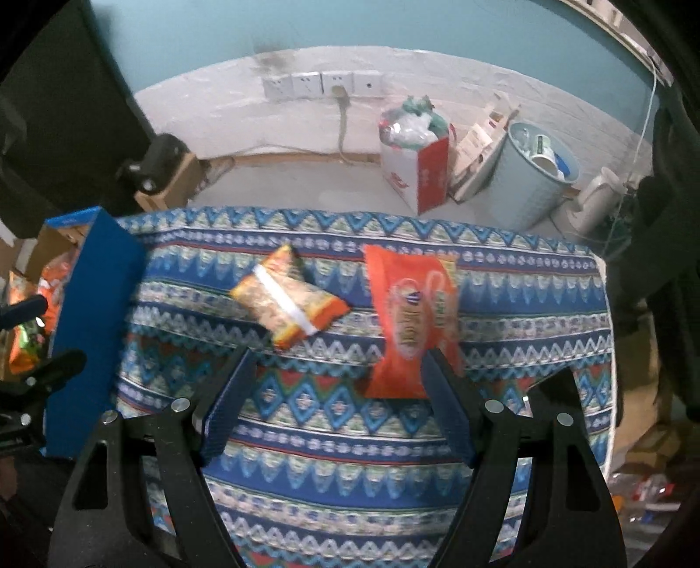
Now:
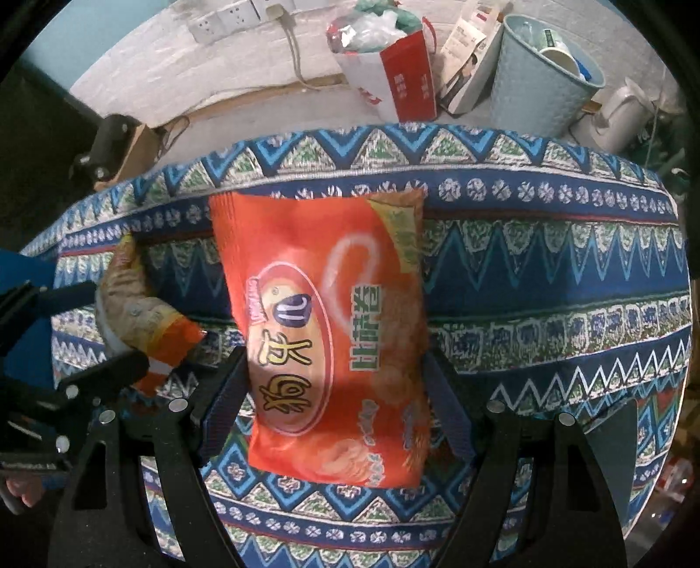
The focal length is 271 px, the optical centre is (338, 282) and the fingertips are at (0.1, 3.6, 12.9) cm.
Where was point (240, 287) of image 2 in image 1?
[385, 288]
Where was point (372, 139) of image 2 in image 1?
[436, 228]
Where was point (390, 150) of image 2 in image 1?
[443, 235]
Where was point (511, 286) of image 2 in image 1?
[493, 302]
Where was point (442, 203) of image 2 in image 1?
[464, 262]
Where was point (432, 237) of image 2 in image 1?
[458, 277]
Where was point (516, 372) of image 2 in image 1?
[497, 343]
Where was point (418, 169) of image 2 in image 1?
[455, 245]
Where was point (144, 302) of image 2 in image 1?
[313, 286]
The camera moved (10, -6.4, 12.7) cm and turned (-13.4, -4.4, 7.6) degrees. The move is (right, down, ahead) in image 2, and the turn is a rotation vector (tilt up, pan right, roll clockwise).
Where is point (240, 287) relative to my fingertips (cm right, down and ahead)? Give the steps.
Match in image 1: (385, 288)
Lens distortion: small
Corrected for the turn = (385, 288) rotated by (13.4, 4.4, -7.6) degrees = (404, 215)
Disparity in x = 404 − 240 = 164 px
Pixels from centre = 404 − 338 = 66 px
Depth = (focal length × move right − pixels from centre × move ahead) ÷ disparity = (271 × 10 − 66 × 12.7) ÷ 164 = (2710 − 838.2) ÷ 164 = 1871.8 ÷ 164 = 11.4 cm
Right of the camera ≈ -4.3 cm
Down from the camera ≈ 0.2 cm
Offset = (right, down, depth) − fingertips = (-4.3, 0.2, 11.4) − (0.1, 3.6, 12.9) = (-4.4, -3.4, -1.5) cm
Would closing now pinch that exact spot? no
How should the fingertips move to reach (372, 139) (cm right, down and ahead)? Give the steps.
Match in image 1: (436, 228)
Lens distortion: too large to triangulate
Depth by eye ≈ 12.5 cm
Right of the camera ≈ 1.8 cm
Down from the camera ≈ -7.4 cm
Offset = (right, down, depth) − fingertips = (1.8, -7.4, 12.5) − (0.1, 3.6, 12.9) = (1.7, -11.0, -0.4) cm
Would closing now pinch that exact spot? no
